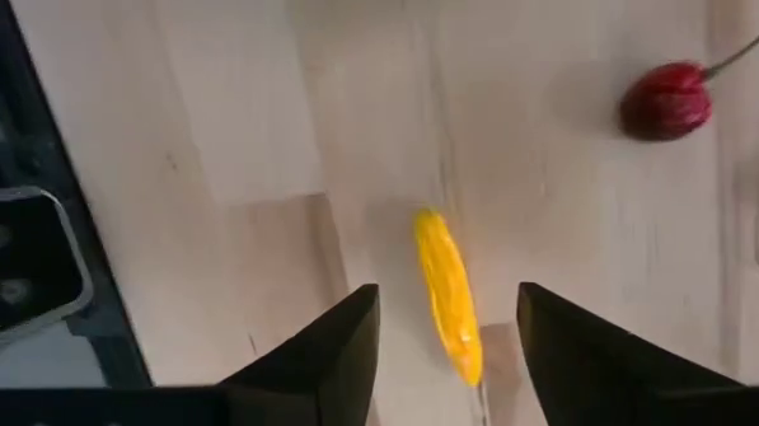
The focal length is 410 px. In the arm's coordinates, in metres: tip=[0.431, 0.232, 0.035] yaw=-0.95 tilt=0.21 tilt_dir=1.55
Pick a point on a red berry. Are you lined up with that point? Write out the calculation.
Red berry: at (665, 102)
Spot straight below the gripper: (461, 267)
Offset right in the picture ≈ 0.054 m
Offset up in the picture ≈ 0.051 m
Picture right, in the arm's axes = (cos(yaw), sin(yaw)) = (cos(-0.95), sin(-0.95)) = (0.582, -0.813)
Picture up, in the arm's axes = (-sin(yaw), cos(yaw)) = (0.813, 0.582)
Move = offset right * picture right + offset up * picture up = 0.054 * (0.582, -0.813) + 0.051 * (0.813, 0.582) = (0.073, -0.014) m
Goal = tip + move = (0.431, 0.232) + (0.073, -0.014) = (0.504, 0.218) m
Distance to move = sqrt(0.073^2 + (-0.014)^2) = 0.074 m
Lined up (within 0.02 m)? 0.074 >= 0.02, so no
